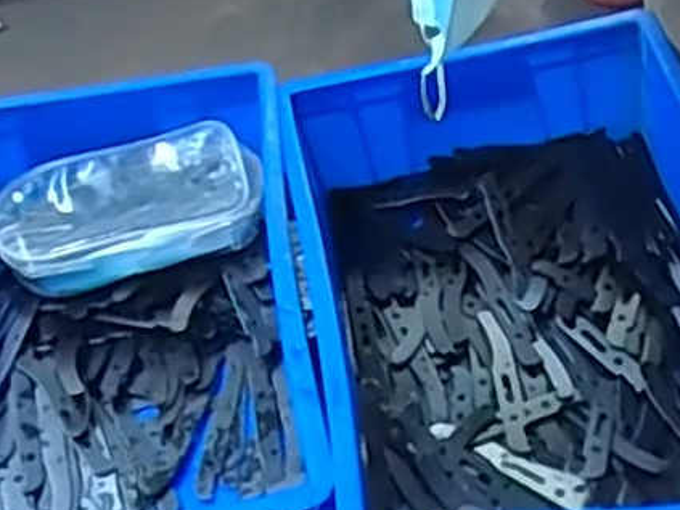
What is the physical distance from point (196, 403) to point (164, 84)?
0.820 feet

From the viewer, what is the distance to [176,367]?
0.79m

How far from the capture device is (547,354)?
74.5 cm

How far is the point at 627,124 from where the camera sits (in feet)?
2.80

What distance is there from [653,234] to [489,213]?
0.13m

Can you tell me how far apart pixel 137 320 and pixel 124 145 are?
0.459 ft

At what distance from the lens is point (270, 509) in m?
0.56

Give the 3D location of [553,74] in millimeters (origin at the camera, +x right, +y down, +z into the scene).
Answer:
(169, -143, 816)

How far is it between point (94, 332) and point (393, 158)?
272 mm

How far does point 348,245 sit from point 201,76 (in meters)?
0.18

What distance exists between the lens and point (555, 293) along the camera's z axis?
2.525ft

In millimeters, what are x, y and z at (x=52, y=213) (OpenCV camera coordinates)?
(-221, -33, 817)

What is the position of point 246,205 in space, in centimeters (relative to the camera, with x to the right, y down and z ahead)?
(-7.0, -3.8, 79.3)

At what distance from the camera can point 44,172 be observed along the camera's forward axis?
829 millimetres

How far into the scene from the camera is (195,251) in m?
0.80

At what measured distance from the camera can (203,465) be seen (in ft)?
2.41

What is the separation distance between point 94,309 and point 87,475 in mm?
130

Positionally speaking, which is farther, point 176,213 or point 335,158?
point 335,158

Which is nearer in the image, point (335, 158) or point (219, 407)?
point (219, 407)

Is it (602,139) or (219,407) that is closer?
(219,407)

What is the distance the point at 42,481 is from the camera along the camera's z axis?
733 millimetres
